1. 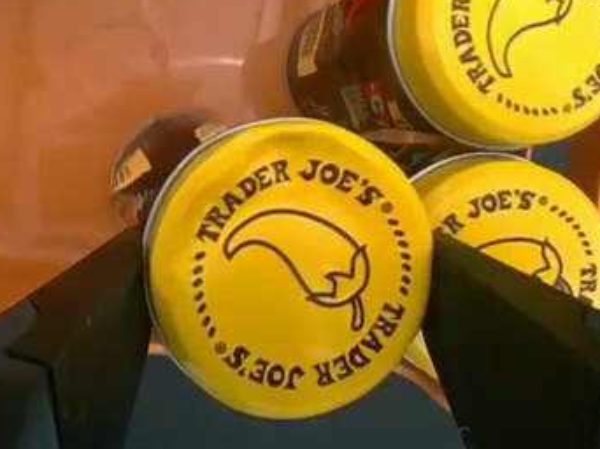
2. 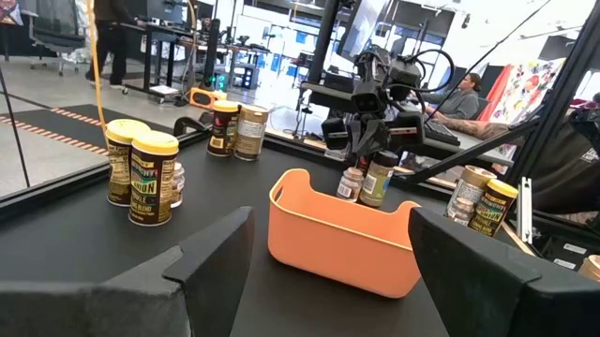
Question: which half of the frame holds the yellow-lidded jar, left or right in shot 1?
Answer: right

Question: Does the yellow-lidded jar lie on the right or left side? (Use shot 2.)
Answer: left

